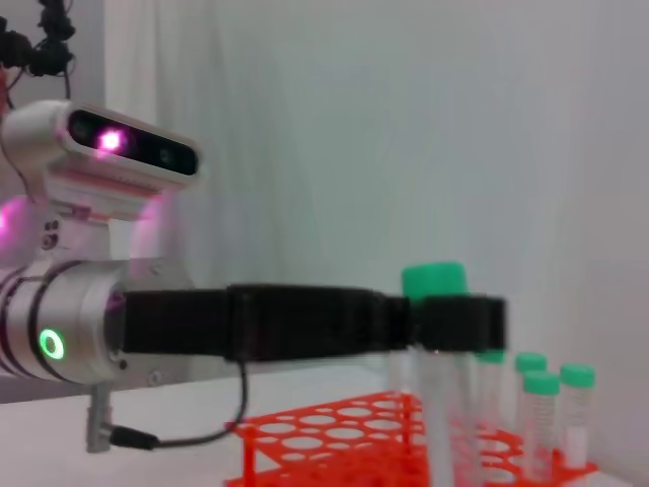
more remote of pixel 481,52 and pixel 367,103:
pixel 367,103
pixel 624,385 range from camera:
0.538 m
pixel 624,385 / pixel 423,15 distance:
0.487 m
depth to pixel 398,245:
0.805 m
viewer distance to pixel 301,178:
0.971 m
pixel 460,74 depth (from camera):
0.715 m
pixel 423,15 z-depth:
0.767 m
